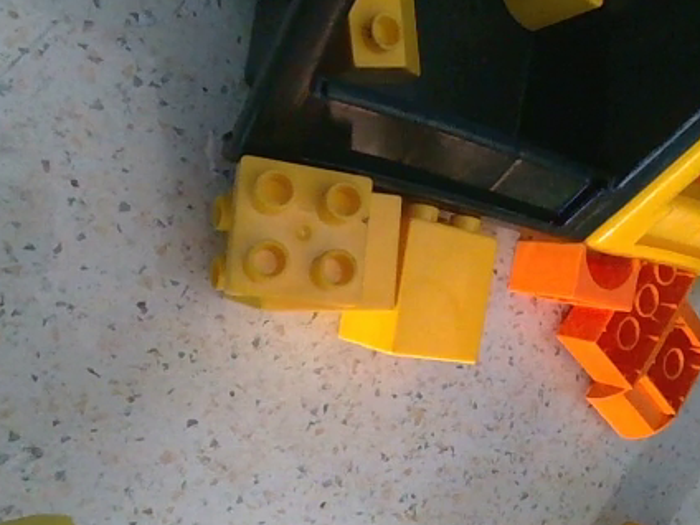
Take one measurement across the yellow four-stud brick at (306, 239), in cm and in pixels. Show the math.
Actual size ~ 3.3 cm
Edges: (300, 309), (314, 169)
Size in the image = sqrt((314 - 300)**2 + (309 - 169)**2) = 141 px
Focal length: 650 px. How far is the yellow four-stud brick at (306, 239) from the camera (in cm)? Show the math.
Distance from the camera = focal length * actual size / size in the image = 650 * 3.3 / 141 = 15.2 cm
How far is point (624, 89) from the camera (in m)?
0.19
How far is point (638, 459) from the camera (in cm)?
29.1
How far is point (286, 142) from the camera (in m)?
0.15
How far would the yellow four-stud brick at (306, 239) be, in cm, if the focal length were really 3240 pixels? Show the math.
Distance from the camera = focal length * actual size / size in the image = 3240 * 3.3 / 141 = 75.8 cm
